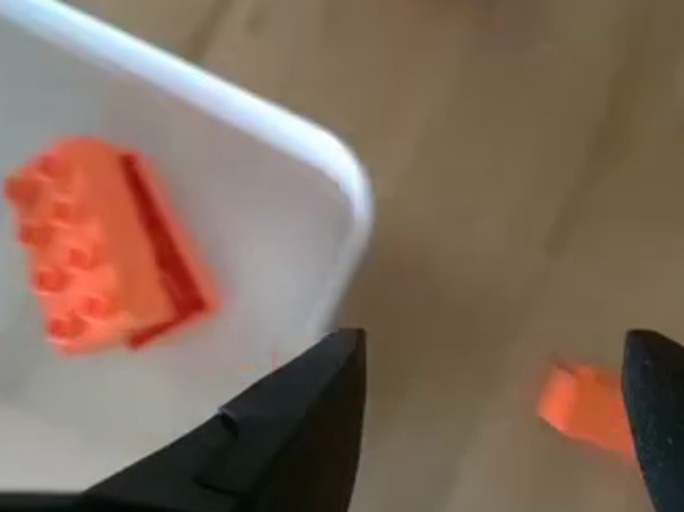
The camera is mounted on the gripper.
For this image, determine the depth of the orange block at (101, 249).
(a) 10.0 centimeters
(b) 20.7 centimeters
(b) 20.7 centimeters
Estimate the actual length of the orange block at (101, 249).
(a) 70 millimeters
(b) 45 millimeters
(a) 70 millimeters
